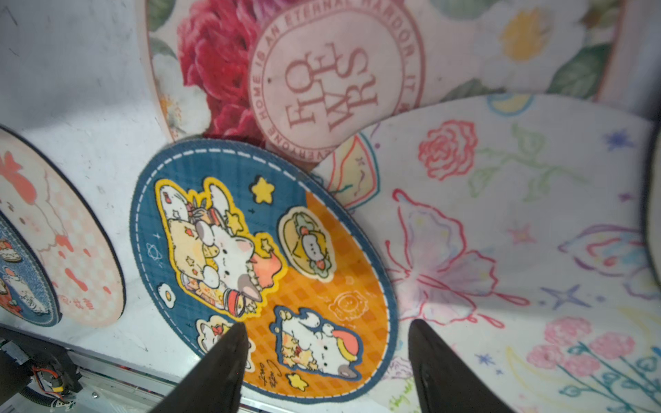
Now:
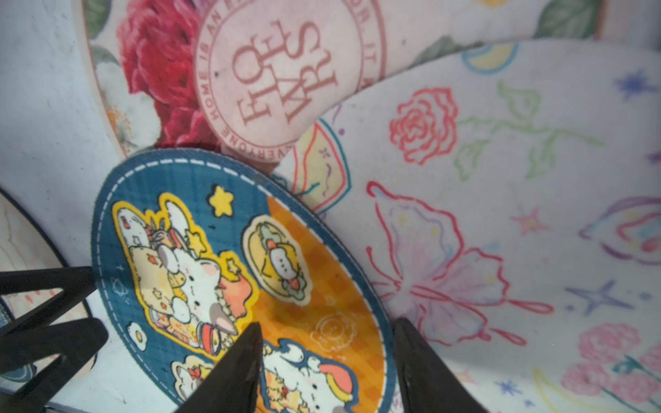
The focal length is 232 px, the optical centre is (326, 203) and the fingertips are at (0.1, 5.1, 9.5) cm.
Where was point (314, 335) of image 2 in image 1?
[331, 307]
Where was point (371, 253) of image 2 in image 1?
[389, 246]
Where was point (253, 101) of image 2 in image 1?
[300, 108]
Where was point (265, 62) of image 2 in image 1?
[316, 77]
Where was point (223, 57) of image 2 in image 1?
[277, 66]
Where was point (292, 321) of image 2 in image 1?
[314, 294]
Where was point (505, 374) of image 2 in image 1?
[484, 349]
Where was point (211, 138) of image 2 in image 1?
[257, 135]
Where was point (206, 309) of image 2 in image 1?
[234, 278]
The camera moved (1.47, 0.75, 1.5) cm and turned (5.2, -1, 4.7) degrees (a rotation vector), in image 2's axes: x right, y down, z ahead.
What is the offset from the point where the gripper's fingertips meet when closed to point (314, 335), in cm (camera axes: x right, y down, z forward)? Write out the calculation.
Match in image 1: (331, 307)
Lens distortion: small
Corrected for the turn = (331, 307) rotated by (-5.2, 1, -4.7) degrees = (345, 333)
Disparity in x = 345 - 314 = 31 px
Pixels from centre = 345 - 326 = 19 px
Depth = (focal length * move right - pixels from centre * move ahead) / disparity = (232 * 1.47 - 19 * 1.5) / 31 = (341.04 - 28.5) / 31 = 312.54 / 31 = 10.1 cm
Right of the camera ≈ -0.5 cm
Down from the camera ≈ 5.4 cm
From the fingertips = (right, down, depth) - fingertips = (-0.5, 5.4, 10.1) - (0.1, 5.1, 9.5) = (-0.6, 0.3, 0.6) cm
Between the fingers? yes
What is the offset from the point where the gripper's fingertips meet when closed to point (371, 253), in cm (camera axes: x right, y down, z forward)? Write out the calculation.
Match in image 1: (389, 246)
Lens distortion: small
Corrected for the turn = (389, 246) rotated by (-5.2, 1, -4.7) degrees = (399, 263)
Disparity in x = 399 - 371 = 28 px
Pixels from centre = 399 - 326 = 73 px
Depth = (focal length * move right - pixels from centre * move ahead) / disparity = (232 * 1.47 - 73 * 1.5) / 28 = (341.04 - 109.5) / 28 = 231.54 / 28 = 8.3 cm
Right of the camera = (x - centre x) * depth / focal length = (371 - 326) * 8.3 / 232 = 1.6 cm
Down from the camera = (y - centre y) * depth / focal length = (253 - 203) * 8.3 / 232 = 1.8 cm
From the fingertips = (right, down, depth) - fingertips = (1.6, 1.8, 8.3) - (0.1, 5.1, 9.5) = (1.5, -3.3, -1.2) cm
Between the fingers? no
